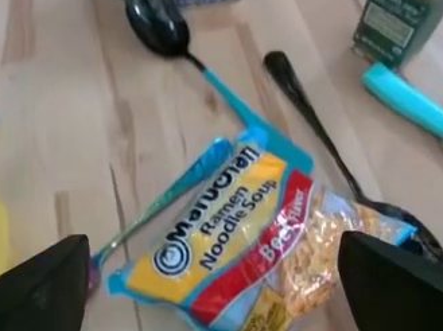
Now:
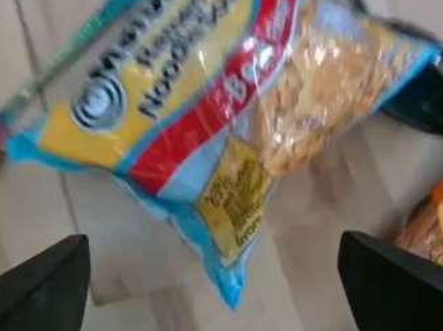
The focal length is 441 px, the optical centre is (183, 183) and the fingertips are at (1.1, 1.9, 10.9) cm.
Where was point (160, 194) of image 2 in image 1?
[211, 325]
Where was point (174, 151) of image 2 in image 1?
[223, 294]
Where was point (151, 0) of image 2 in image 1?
[211, 190]
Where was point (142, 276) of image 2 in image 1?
out of view
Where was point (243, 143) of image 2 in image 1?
[272, 291]
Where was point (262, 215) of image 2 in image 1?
out of view
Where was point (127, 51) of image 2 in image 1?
[194, 224]
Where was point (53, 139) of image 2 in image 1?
[137, 280]
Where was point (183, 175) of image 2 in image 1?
[229, 312]
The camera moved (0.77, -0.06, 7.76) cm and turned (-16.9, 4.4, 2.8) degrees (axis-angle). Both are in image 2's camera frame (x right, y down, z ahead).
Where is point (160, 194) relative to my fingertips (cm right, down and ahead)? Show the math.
Match in image 1: (211, 325)
Lens distortion: small
Corrected for the turn = (211, 325) rotated by (16.9, -4.4, -2.8) degrees = (180, 190)
Parallax in x = 180 − 160 = 20 px
Pixels from centre = 180 − 183 = -3 px
Depth = (focal length × move right − pixels from centre × move ahead) ÷ parallax = (441 × 0.77 − (-3) × 7.76) ÷ 20 = (339.57 − (-23.28)) ÷ 20 = 362.85 ÷ 20 = 18.1 cm
Right of the camera = (x − centre x) × depth ÷ focal length = (160 − 183) × 18.1 ÷ 441 = -0.9 cm
Down from the camera = (y − centre y) × depth ÷ focal length = (194 − 183) × 18.1 ÷ 441 = 0.5 cm
From the fingertips = (right, down, depth) − fingertips = (-0.9, 0.5, 18.1) − (1.1, 1.9, 10.9) = (-2.0, -1.4, 7.2) cm
Is that point where the fingertips would close? no
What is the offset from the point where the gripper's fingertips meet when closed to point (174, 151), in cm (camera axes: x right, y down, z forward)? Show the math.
Match in image 1: (223, 294)
Lens distortion: small, but the point shifts too little to triangulate reliably
Depth by eye ≈ 16.4 cm
Right of the camera = (x − centre x) × depth ÷ focal length = (174 − 183) × 16.4 ÷ 441 = -0.3 cm
Down from the camera = (y − centre y) × depth ÷ focal length = (151 − 183) × 16.4 ÷ 441 = -1.2 cm
From the fingertips = (right, down, depth) − fingertips = (-0.3, -1.2, 16.4) − (1.1, 1.9, 10.9) = (-1.4, -3.1, 5.5) cm
Is that point where the fingertips would close? no
